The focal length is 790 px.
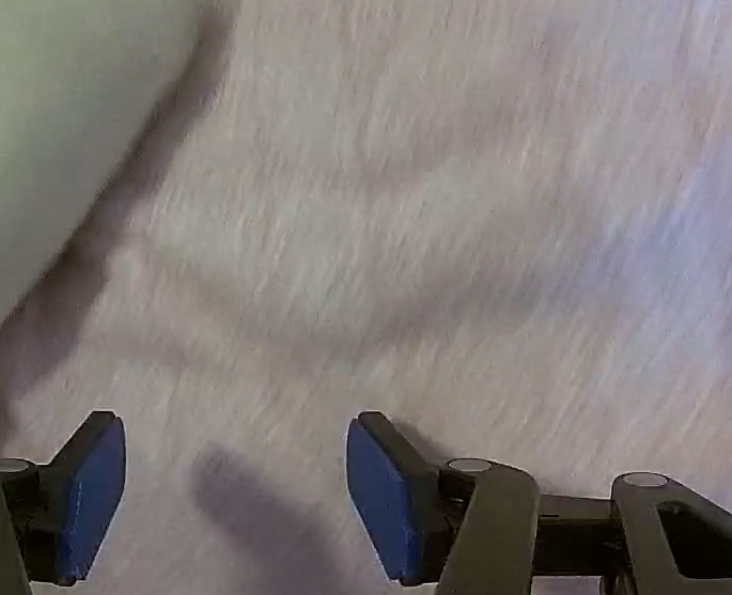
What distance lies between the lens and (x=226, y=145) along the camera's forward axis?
23.0 cm

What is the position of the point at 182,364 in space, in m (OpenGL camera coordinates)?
(-0.055, -0.021, -0.237)

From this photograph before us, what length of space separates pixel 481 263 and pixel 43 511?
5.06 inches

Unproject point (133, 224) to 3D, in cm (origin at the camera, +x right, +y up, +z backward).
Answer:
(-7.4, 2.3, -24.4)

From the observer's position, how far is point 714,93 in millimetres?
168

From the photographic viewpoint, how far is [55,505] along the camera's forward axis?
0.094m

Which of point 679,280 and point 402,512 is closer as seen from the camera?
point 402,512

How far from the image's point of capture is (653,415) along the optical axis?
0.176m

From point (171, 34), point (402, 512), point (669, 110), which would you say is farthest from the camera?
point (171, 34)

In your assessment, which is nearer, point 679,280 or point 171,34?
point 679,280

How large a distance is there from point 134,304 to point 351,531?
0.099 meters

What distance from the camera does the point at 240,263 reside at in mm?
228

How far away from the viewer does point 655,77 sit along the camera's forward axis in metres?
0.174

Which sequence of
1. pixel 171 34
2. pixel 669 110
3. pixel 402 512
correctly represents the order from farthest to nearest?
1. pixel 171 34
2. pixel 669 110
3. pixel 402 512

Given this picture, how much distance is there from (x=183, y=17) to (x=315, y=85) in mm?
52

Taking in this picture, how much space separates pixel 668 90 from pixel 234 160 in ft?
0.408

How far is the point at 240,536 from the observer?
0.747ft

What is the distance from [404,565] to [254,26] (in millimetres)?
175

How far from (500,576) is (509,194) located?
128 mm

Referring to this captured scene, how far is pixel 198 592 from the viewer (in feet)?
0.768

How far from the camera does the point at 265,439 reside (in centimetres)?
22.4

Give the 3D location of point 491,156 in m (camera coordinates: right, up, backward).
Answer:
(0.032, 0.034, -0.194)
